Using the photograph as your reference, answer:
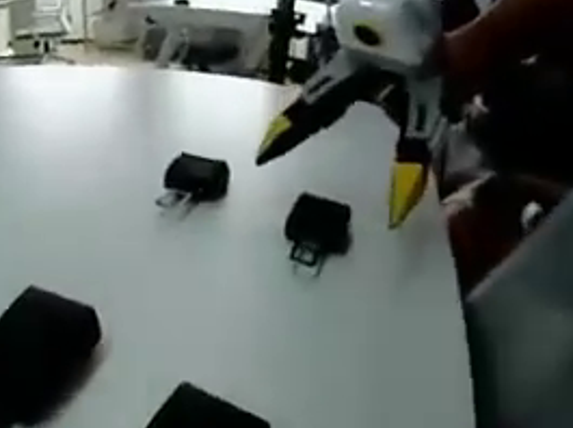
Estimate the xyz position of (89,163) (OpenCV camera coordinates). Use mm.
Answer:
(-183, -53, 407)

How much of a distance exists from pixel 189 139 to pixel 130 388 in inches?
12.71

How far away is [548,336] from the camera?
25.1cm

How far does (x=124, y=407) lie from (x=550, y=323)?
0.856 ft

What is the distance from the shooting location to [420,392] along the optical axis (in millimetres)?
249

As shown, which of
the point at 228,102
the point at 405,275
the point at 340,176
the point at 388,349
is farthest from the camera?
the point at 228,102

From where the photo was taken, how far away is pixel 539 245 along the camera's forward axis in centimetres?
30.3

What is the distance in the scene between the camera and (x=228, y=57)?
270.1cm

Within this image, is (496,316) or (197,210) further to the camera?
(197,210)

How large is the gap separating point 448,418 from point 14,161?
434 mm

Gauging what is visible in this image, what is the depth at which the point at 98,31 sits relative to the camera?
12.764 feet

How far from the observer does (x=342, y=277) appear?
1.062ft

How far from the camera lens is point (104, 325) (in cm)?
24.3

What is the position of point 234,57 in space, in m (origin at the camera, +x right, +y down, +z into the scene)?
(-0.272, -0.972, 2.711)

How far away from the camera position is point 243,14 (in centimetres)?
199.0

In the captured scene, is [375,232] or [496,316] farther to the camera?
[375,232]

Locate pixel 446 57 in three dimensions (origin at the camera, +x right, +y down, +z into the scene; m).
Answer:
(0.137, -0.132, 0.351)

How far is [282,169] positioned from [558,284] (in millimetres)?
275

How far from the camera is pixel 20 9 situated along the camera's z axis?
3.466m

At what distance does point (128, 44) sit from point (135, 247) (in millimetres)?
4182

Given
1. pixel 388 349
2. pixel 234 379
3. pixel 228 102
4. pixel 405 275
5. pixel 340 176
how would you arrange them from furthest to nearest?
pixel 228 102 > pixel 340 176 > pixel 405 275 > pixel 388 349 > pixel 234 379

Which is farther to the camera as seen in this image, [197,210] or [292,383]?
[197,210]

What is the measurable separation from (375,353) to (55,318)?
0.186m
